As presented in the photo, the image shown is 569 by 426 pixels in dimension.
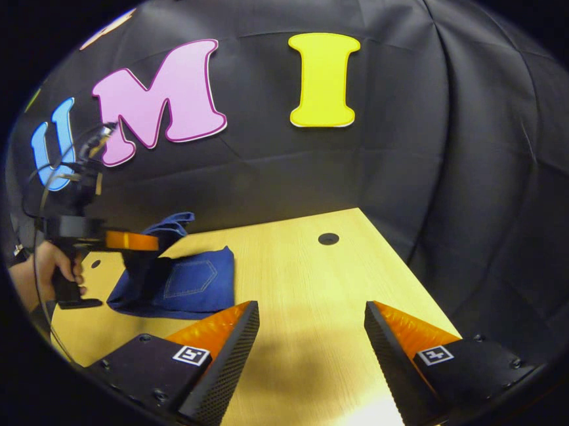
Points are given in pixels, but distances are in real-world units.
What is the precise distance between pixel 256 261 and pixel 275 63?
552 mm

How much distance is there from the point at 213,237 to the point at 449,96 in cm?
87.2

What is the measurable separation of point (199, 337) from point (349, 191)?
584 millimetres

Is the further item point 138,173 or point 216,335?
point 138,173

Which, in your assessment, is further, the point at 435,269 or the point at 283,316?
the point at 435,269

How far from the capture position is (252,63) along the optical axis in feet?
1.206

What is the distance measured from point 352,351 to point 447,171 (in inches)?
22.50

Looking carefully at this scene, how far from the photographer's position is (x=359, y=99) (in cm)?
42.9

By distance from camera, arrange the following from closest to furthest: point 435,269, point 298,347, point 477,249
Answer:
point 298,347, point 477,249, point 435,269

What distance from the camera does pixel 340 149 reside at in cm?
51.6

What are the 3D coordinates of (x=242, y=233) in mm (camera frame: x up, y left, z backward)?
(-72, 130, -633)

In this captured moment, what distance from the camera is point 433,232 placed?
55.5 cm

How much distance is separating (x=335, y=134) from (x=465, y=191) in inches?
15.93

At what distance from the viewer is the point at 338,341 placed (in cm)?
26.8

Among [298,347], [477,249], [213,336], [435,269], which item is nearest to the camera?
[213,336]

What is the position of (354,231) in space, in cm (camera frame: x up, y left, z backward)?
(-5.6, -19.2, -54.8)

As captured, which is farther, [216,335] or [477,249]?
[477,249]

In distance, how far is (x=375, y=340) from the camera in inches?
3.96

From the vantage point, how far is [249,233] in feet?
2.054

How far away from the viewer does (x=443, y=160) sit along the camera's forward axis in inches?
18.24

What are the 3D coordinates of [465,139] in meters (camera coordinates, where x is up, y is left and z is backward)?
(0.230, -0.473, -0.364)

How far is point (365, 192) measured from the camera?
0.599m

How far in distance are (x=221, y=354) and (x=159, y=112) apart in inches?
21.75
